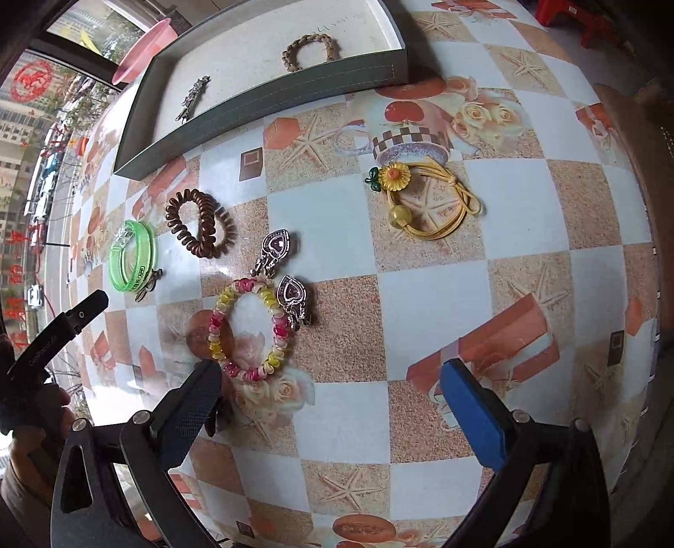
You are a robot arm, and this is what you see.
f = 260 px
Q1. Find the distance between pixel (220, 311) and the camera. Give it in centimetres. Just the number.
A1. 17.5

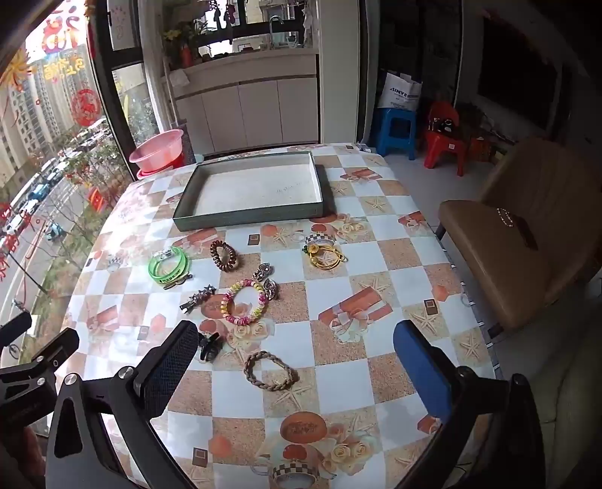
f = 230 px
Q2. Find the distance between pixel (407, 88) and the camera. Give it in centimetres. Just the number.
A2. 117.9

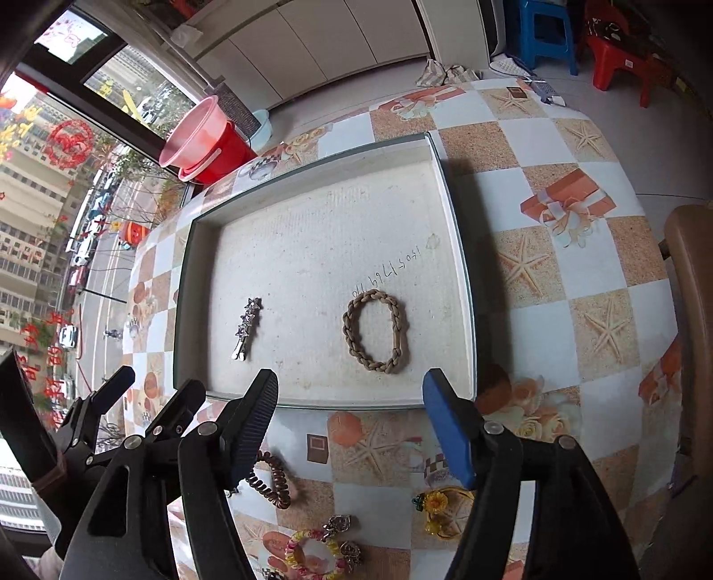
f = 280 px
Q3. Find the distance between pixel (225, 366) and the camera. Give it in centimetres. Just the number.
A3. 26.4

